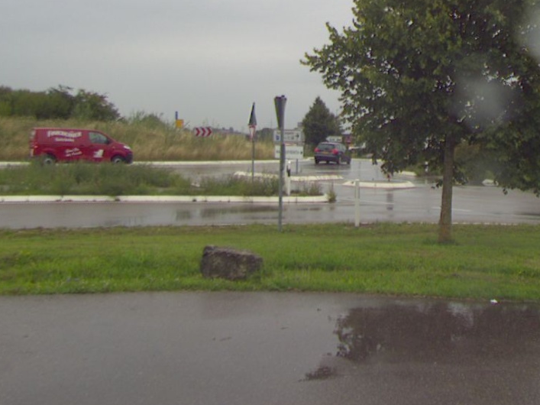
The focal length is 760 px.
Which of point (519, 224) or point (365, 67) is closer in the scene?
point (365, 67)

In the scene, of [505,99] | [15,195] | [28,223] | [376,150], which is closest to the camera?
[505,99]

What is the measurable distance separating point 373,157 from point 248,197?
12471mm

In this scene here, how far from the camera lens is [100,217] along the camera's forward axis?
21.0m

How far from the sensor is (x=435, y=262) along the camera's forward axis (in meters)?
8.47

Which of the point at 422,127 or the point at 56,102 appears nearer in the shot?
the point at 422,127

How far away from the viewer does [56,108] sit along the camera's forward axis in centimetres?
5894

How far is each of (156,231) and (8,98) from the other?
139ft

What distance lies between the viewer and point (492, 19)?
10.9 meters

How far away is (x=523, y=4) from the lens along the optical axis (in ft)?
36.0

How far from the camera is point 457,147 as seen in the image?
506 inches

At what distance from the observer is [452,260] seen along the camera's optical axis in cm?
848

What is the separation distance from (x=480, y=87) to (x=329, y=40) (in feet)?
8.94

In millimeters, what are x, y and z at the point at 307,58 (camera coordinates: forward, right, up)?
(12502, 646, 2314)

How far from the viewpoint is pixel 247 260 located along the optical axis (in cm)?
798

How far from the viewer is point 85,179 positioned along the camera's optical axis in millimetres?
28649

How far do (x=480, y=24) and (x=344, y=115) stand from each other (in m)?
2.95

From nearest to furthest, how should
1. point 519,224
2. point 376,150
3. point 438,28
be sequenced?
point 438,28
point 376,150
point 519,224

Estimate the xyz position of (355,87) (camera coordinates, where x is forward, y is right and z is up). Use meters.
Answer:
(12.86, 1.48, 1.90)

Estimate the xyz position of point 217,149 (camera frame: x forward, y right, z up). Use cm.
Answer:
(4772, -317, 322)

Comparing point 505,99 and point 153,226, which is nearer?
point 505,99

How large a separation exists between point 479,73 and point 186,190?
14.9m

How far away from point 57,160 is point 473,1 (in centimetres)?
2247
